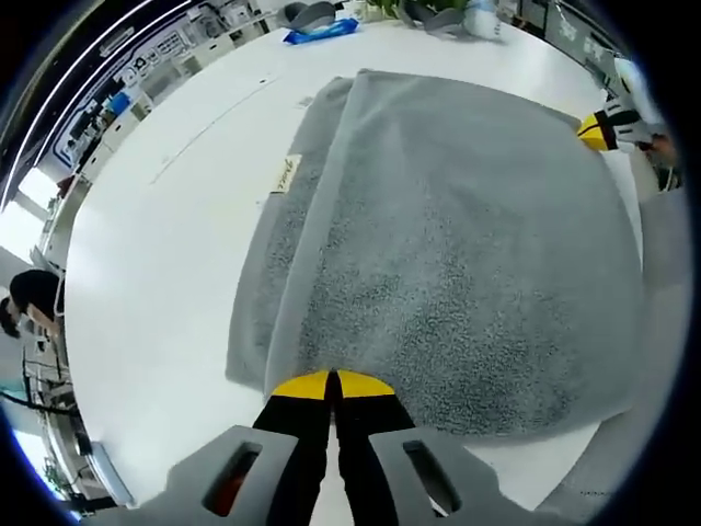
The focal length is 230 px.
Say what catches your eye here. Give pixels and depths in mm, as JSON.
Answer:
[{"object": "small label", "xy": [287, 172], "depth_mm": 176}, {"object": "grey towel", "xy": [438, 241], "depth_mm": 130}, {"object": "white table", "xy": [153, 252], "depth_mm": 187}]

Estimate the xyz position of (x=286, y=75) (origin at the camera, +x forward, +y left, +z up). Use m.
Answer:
(0.266, 0.089, 0.304)

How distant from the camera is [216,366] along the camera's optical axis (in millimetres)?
136

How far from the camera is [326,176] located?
16.3cm

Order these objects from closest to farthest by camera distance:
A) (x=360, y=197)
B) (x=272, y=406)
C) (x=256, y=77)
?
(x=272, y=406) < (x=360, y=197) < (x=256, y=77)

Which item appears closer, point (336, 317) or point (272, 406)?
point (272, 406)

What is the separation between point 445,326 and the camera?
0.11m

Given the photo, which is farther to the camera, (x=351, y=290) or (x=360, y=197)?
(x=360, y=197)

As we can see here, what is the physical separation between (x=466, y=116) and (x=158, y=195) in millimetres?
369

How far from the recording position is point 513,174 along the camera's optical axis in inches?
5.41

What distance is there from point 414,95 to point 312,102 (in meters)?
0.11

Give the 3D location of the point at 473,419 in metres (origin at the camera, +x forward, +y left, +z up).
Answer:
(0.090, -0.071, -0.082)

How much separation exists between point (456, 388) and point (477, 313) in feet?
0.14

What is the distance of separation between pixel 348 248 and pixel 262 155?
0.14 m

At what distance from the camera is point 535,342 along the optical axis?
0.319 feet

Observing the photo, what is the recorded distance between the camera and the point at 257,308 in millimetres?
136

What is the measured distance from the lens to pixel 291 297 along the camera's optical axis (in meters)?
0.13

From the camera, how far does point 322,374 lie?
100 mm
